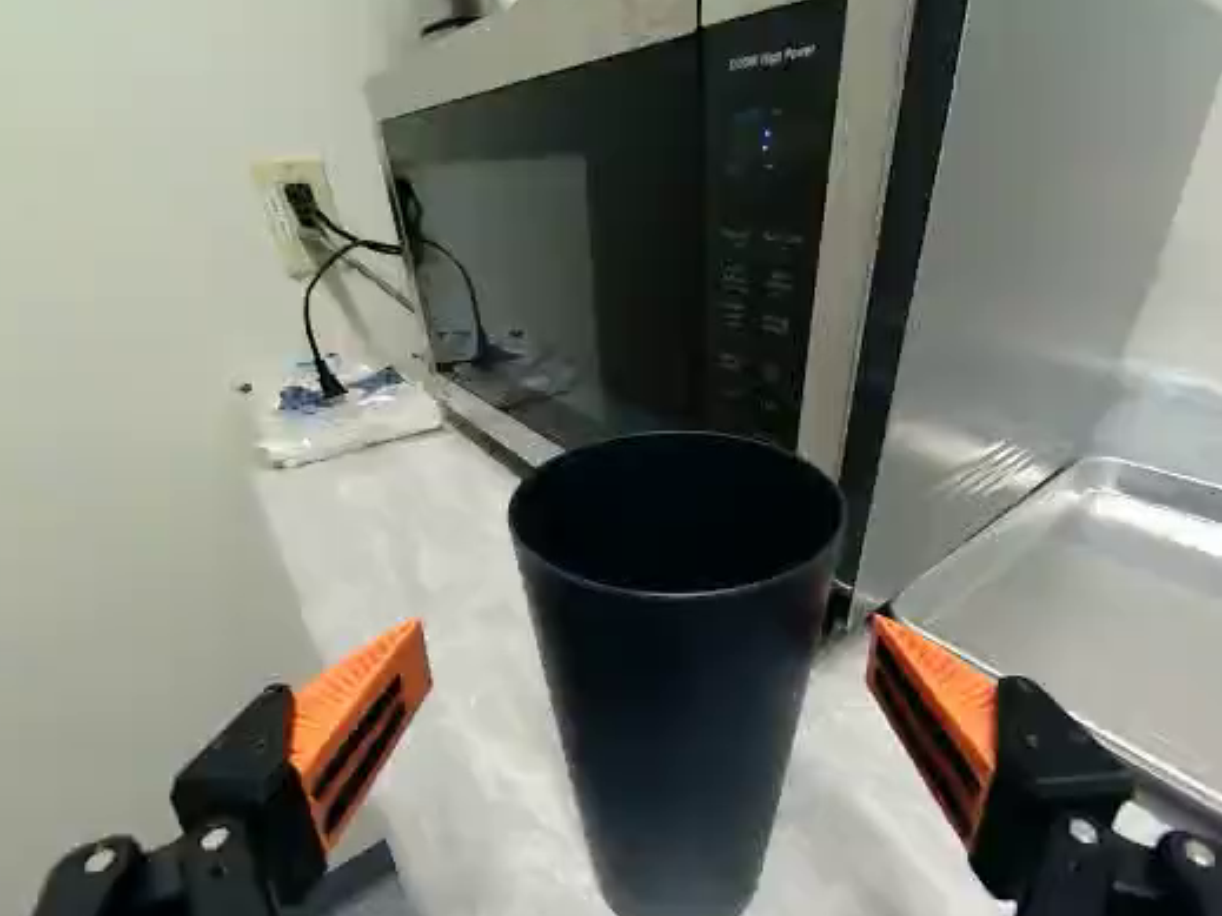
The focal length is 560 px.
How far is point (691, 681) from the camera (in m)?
0.129
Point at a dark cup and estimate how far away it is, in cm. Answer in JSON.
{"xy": [681, 698], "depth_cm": 13.1}
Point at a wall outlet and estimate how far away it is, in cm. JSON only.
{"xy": [297, 208], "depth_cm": 62.0}
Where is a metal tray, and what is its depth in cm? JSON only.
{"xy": [1185, 589], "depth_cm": 36.3}
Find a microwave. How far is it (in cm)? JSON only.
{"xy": [596, 203], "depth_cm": 28.7}
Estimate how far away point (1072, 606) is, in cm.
35.2
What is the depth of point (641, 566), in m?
0.208
